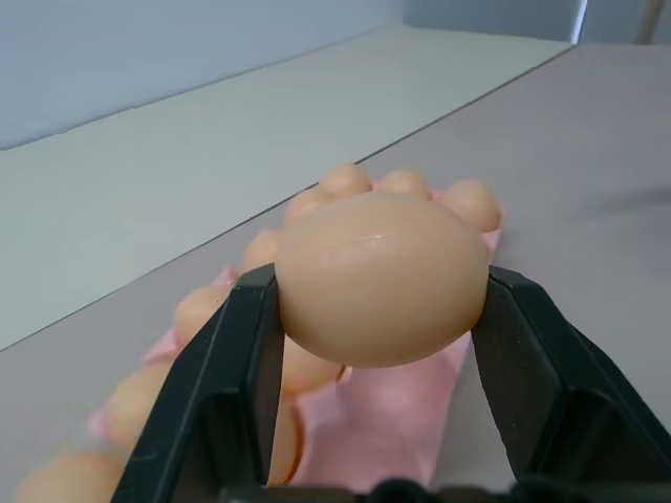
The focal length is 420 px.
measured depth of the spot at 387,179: 27.0 cm
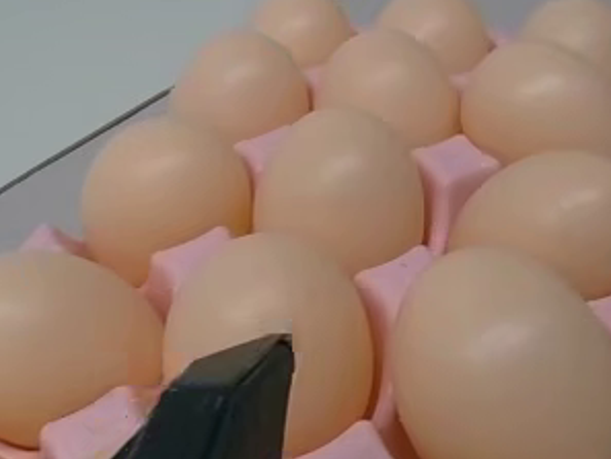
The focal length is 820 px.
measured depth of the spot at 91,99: 31.2 cm
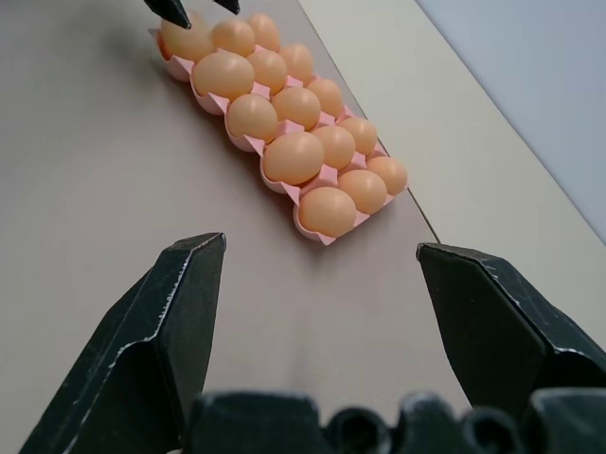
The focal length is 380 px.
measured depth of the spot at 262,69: 31.5 cm
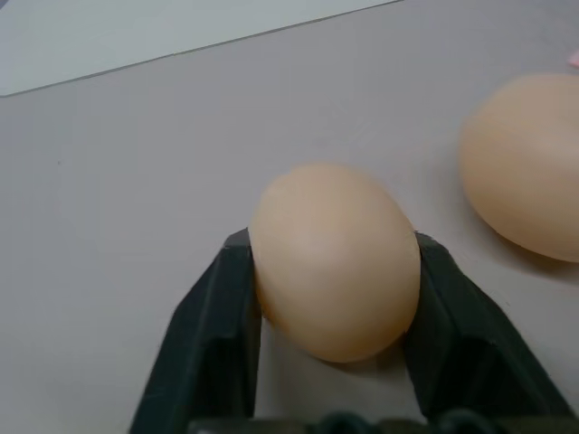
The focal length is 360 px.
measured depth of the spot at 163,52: 19.2 cm
